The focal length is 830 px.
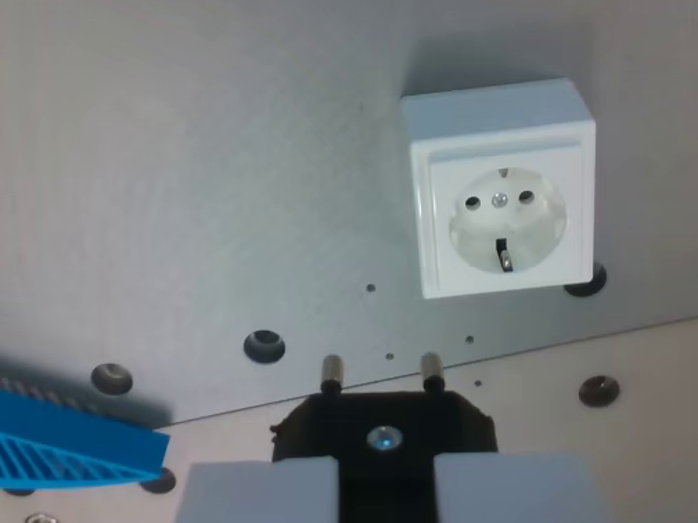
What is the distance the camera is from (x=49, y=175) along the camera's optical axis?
0.33 metres

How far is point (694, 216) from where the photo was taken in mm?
337

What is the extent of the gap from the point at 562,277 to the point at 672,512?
0.604ft

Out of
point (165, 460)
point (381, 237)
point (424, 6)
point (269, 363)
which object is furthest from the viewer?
point (165, 460)

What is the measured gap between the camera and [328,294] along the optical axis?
354 mm

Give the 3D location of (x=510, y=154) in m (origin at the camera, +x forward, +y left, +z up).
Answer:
(0.276, -0.054, 0.036)

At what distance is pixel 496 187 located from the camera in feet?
0.97

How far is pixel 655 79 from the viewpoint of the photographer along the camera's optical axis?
1.018 feet

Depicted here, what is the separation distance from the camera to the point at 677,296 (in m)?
0.35

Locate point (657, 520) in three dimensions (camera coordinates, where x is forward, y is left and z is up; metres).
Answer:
(0.414, -0.154, -0.130)

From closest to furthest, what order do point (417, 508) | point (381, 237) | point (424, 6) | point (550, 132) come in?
1. point (417, 508)
2. point (550, 132)
3. point (424, 6)
4. point (381, 237)

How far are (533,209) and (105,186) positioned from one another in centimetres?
16.7

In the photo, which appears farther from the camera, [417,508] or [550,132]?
[550,132]

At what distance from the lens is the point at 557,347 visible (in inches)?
14.44

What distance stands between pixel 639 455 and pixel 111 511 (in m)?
0.26

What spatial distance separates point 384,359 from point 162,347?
0.10 metres

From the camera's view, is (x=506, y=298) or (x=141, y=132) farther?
(x=506, y=298)

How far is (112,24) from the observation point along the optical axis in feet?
0.99

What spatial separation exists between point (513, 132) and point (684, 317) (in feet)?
0.46

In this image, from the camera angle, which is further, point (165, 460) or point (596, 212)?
point (165, 460)

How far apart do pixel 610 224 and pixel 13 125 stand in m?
0.24

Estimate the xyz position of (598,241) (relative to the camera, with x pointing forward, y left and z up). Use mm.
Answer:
(342, -104, 8)

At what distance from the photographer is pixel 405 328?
1.188ft
